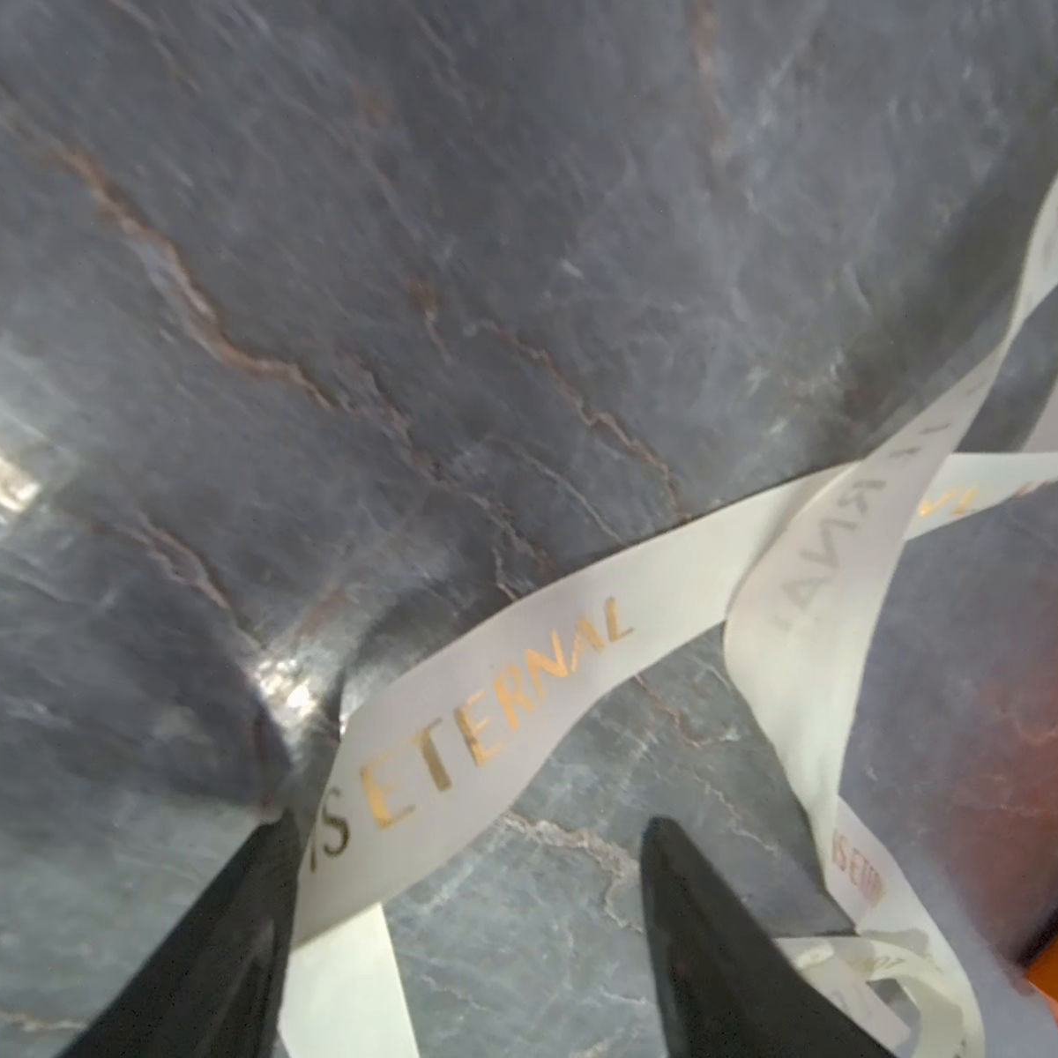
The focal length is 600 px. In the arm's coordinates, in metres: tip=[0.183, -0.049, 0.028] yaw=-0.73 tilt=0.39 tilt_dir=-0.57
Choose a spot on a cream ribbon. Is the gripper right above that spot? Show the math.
Cream ribbon: at (816, 575)
Where the gripper would land: (405, 766)
Error right in the picture ~ 0.078 m
Error up in the picture ~ 0.030 m
Picture right, in the arm's axes = (cos(yaw), sin(yaw)) = (cos(-0.73), sin(-0.73)) = (0.745, -0.667)
Picture up, in the arm's axes = (-sin(yaw), cos(yaw)) = (0.667, 0.745)
Move = error right * picture right + error up * picture up = 0.078 * (0.745, -0.667) + 0.030 * (0.667, 0.745) = (0.078, -0.030) m
New position = tip + move = (0.183, -0.049) + (0.078, -0.030) = (0.261, -0.079) m
Length of the move = sqrt(0.078**2 + (-0.030)**2) = 0.084 m
Lined up (within 0.02 m)? 0.084 >= 0.02, so no
